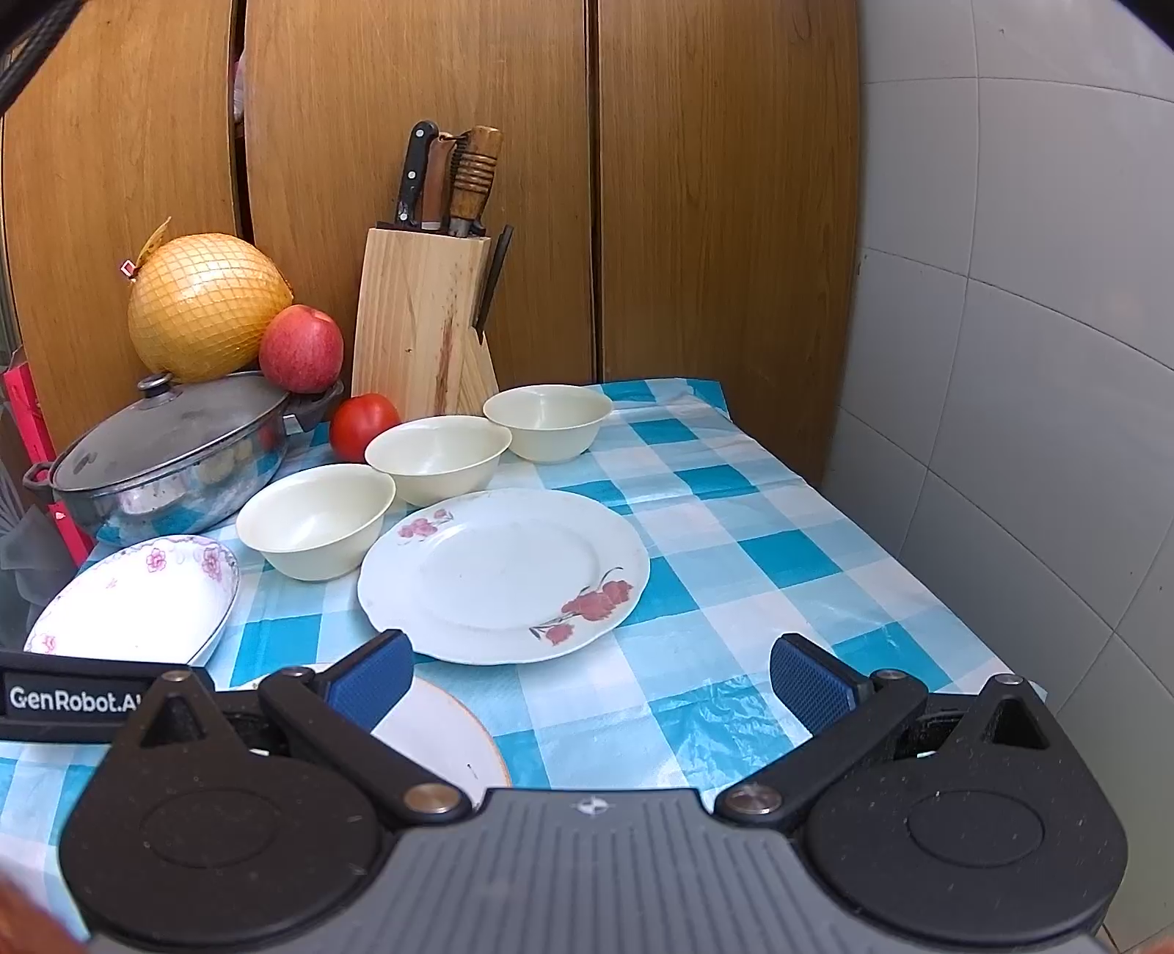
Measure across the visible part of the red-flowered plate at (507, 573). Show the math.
Actual span ≈ 17.6 cm
Edge pixels: (357, 582), (651, 571)
Apparent span = √((651 - 357)² + (582 - 571)²) = 294 px
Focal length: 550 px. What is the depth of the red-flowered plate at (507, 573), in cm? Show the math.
Depth = focal length · actual span / apparent span = 550 · 17.6 / 294 = 32.9 cm
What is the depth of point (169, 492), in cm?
32.2
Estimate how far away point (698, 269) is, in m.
0.589
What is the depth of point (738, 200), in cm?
55.3
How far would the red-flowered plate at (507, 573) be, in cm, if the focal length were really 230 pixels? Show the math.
Depth = focal length · actual span / apparent span = 230 · 17.6 / 294 = 13.8 cm
